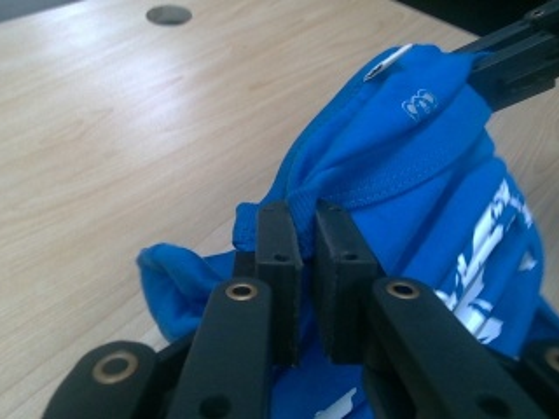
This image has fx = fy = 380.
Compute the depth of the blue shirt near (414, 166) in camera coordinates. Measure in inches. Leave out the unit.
4.9
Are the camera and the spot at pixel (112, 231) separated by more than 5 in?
yes
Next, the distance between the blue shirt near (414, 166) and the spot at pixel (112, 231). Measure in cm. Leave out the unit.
18.2
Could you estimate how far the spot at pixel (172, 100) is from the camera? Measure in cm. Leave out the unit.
31.4
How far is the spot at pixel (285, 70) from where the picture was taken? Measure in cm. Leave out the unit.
36.1
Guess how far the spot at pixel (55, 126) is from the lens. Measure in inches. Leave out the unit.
10.9
